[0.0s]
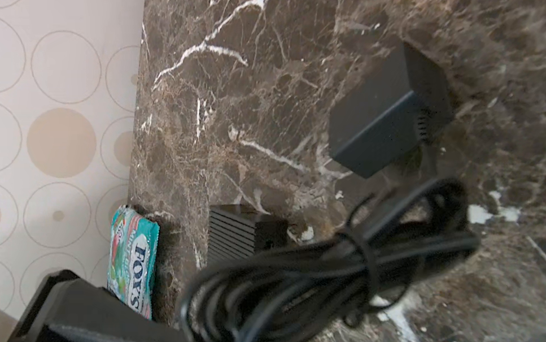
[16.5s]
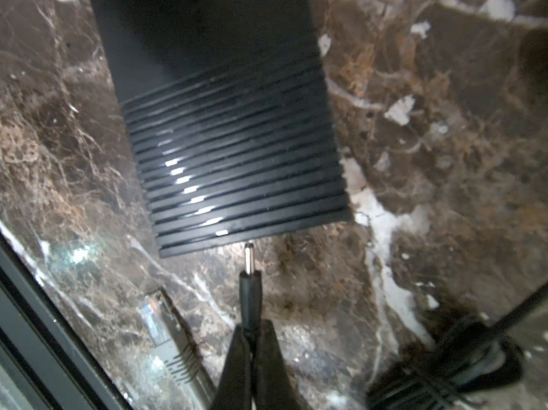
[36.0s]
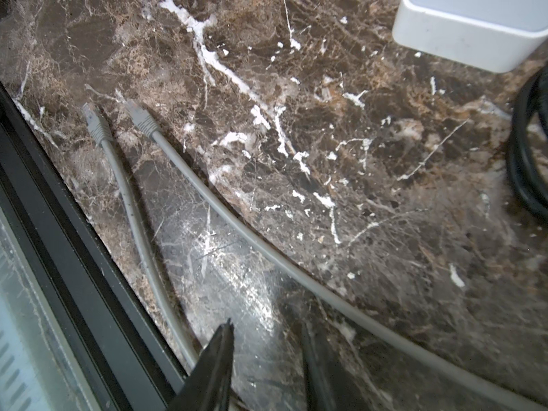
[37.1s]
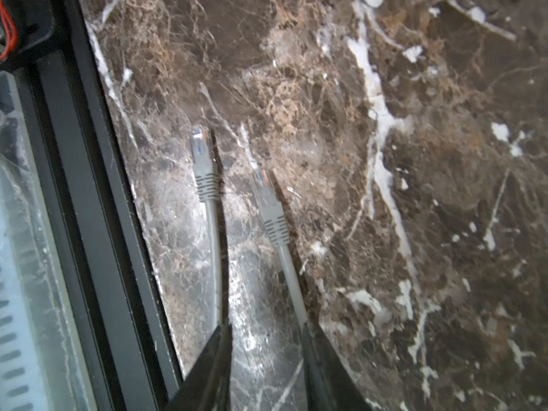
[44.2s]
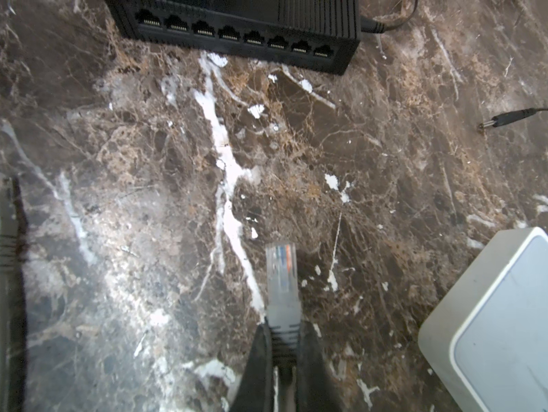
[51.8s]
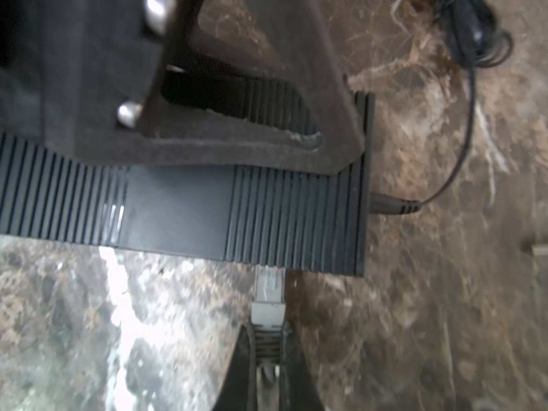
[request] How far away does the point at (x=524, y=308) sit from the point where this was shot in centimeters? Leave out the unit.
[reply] 11.4
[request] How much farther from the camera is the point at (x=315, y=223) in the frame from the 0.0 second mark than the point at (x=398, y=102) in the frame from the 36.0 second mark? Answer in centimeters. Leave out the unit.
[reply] 11.5
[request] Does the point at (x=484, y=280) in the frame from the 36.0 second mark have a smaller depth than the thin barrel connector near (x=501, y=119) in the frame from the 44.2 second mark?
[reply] yes
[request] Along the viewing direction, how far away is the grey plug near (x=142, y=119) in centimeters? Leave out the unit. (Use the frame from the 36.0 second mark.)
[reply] 16.2
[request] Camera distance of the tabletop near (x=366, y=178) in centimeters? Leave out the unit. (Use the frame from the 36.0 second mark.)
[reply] 13.3
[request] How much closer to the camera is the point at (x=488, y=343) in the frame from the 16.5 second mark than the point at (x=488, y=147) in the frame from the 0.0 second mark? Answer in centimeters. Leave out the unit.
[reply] 8.5
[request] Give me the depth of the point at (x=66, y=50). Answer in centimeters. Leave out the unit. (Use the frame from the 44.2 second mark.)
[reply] 13.4
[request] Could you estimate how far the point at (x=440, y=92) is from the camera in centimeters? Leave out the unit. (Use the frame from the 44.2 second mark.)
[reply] 17.2
